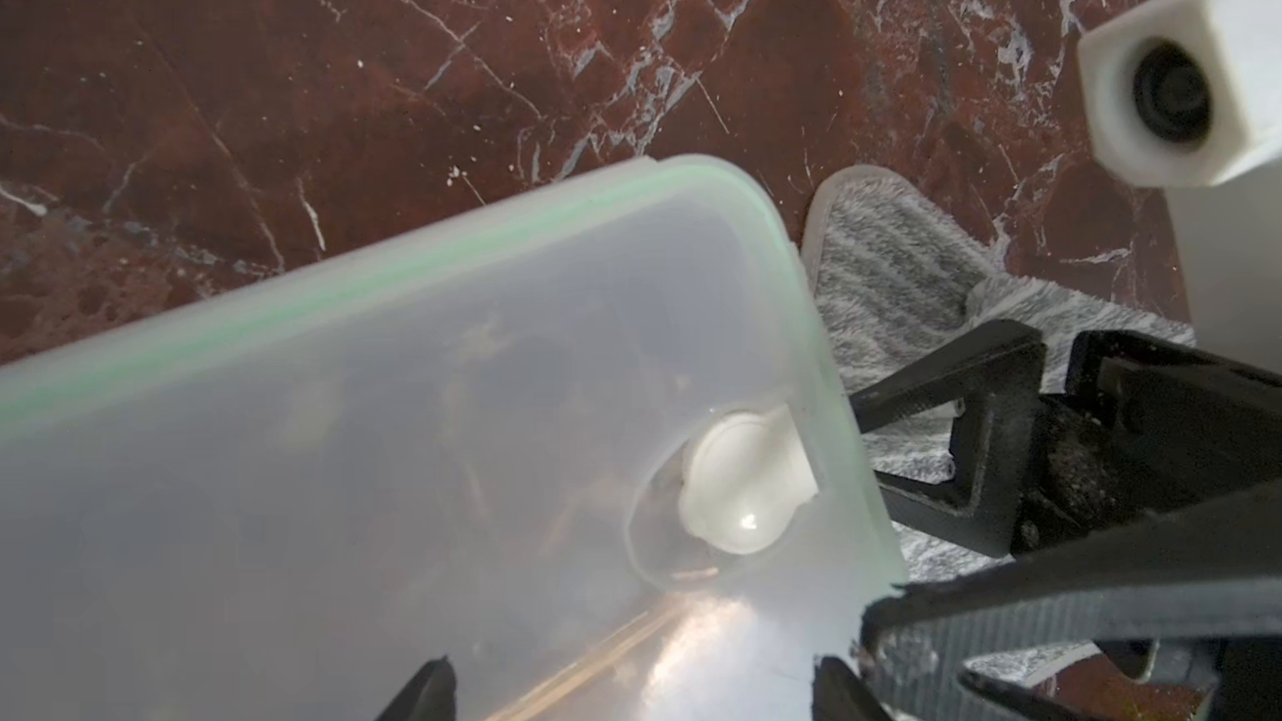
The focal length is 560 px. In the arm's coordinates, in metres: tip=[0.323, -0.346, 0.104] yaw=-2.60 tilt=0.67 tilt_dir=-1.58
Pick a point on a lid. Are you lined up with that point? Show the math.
Lid: pixel (175, 533)
Spot straight below the gripper: (526, 565)
Offset right in the image: about -0.093 m
Offset up in the image: about 0.016 m
Image right, in the arm's axes = (cos(yaw), sin(yaw)) = (cos(-2.60), sin(-2.60)) = (-0.857, -0.516)
Image up, in the arm's axes = (-sin(yaw), cos(yaw)) = (0.516, -0.857)
Move = offset right * image right + offset up * image up = -0.093 * (-0.857, -0.516) + 0.016 * (0.516, -0.857) = (0.088, 0.034) m
Goal = tip + move = (0.323, -0.346) + (0.088, 0.034) = (0.411, -0.312) m
Distance to move = sqrt(0.088^2 + 0.034^2) = 0.094 m
Lined up (within 0.02 m)? 0.094 >= 0.02, so no
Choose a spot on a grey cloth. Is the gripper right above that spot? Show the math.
Grey cloth: pixel (908, 282)
Spot straight below the gripper: (526, 565)
Offset right in the image: about 0.153 m
Offset up in the image: about 0.096 m
Image right, in the arm's axes = (cos(yaw), sin(yaw)) = (cos(-2.60), sin(-2.60)) = (-0.857, -0.516)
Image up, in the arm's axes = (-sin(yaw), cos(yaw)) = (0.516, -0.857)
Move = offset right * image right + offset up * image up = 0.153 * (-0.857, -0.516) + 0.096 * (0.516, -0.857) = (-0.082, -0.161) m
Goal = tip + move = (0.323, -0.346) + (-0.082, -0.161) = (0.241, -0.507) m
Distance to move = sqrt((-0.082)^2 + (-0.161)^2) = 0.181 m
Lined up (within 0.02 m)? 0.181 >= 0.02, so no
